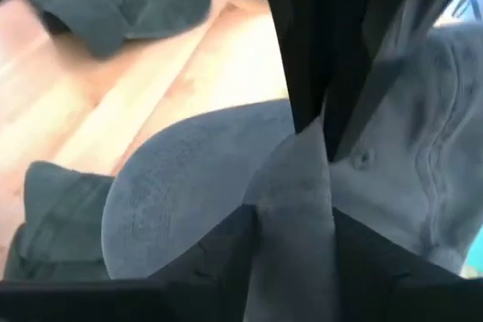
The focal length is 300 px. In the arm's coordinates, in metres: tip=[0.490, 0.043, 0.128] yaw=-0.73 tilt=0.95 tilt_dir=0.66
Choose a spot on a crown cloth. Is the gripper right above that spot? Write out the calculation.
Crown cloth: pixel (293, 175)
Where the gripper would land: (290, 217)
Error right in the image ≈ -0.006 m
Error up in the image ≈ 0.005 m
Image right, in the arm's axes = (cos(yaw), sin(yaw)) = (cos(-0.73), sin(-0.73)) = (0.745, -0.667)
Image up, in the arm's axes = (-sin(yaw), cos(yaw)) = (0.667, 0.745)
Move = error right × image right + error up × image up = -0.006 × (0.745, -0.667) + 0.005 × (0.667, 0.745) = (-0.001, 0.008) m
New position = tip + move = (0.490, 0.043) + (-0.001, 0.008) = (0.489, 0.051) m
Distance to move = √((-0.001)² + 0.008²) = 0.008 m
Lined up (within 0.02 m)? 0.008 < 0.02, so yes
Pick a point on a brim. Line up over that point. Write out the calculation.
Brim: pixel (180, 175)
Where the gripper would land: (290, 217)
Error right in the image ≈ -0.042 m
Error up in the image ≈ 0.021 m
Image right, in the arm's axes = (cos(yaw), sin(yaw)) = (cos(-0.73), sin(-0.73)) = (0.745, -0.667)
Image up, in the arm's axes = (-sin(yaw), cos(yaw)) = (0.667, 0.745)
Move = error right × image right + error up × image up = -0.042 × (0.745, -0.667) + 0.021 × (0.667, 0.745) = (-0.017, 0.044) m
New position = tip + move = (0.490, 0.043) + (-0.017, 0.044) = (0.473, 0.087) m
Distance to move = √((-0.017)² + 0.044²) = 0.047 m
Already lined up (within 0.02 m)? 0.047 ≥ 0.02, so no
